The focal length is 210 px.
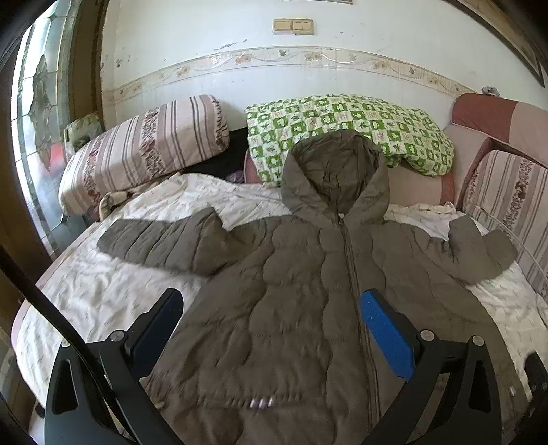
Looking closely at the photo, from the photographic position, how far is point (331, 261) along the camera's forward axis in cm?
38.2

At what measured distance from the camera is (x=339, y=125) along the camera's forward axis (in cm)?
53.2

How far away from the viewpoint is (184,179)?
26.82 inches

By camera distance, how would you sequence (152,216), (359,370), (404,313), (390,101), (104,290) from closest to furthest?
(359,370), (404,313), (104,290), (152,216), (390,101)

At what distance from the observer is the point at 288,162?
19.88 inches

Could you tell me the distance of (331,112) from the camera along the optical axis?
1.776 ft

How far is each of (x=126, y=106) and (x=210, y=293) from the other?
118.1 cm

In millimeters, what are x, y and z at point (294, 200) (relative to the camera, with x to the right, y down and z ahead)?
(54, -71, 526)

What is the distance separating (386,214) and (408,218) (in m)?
0.074

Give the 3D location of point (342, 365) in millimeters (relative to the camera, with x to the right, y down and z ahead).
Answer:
(82, 159, 199)

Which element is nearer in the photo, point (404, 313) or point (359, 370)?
point (359, 370)

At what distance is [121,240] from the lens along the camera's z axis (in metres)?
0.431

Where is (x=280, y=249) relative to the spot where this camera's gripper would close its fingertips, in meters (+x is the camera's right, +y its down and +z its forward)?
(0.015, 0.005, 0.281)

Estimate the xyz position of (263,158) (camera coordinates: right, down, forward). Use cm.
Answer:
(-2.6, -20.7, 60.1)

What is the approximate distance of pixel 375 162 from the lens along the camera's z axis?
0.487 m

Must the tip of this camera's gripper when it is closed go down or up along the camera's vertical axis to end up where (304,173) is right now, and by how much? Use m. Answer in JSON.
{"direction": "up", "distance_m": 0.179}

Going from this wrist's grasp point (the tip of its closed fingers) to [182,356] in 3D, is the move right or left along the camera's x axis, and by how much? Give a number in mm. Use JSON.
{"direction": "left", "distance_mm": 111}

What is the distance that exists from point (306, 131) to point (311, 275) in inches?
16.68

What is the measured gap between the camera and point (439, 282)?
0.295 metres

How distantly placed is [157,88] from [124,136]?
38.7 centimetres

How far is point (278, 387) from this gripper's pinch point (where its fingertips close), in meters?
0.145

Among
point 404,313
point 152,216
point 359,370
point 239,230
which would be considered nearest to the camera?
point 359,370

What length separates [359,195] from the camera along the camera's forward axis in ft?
1.646

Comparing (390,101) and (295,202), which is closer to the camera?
(295,202)

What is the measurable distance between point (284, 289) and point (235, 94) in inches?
33.46

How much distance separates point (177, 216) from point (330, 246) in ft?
1.371

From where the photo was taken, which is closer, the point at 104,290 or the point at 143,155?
the point at 104,290
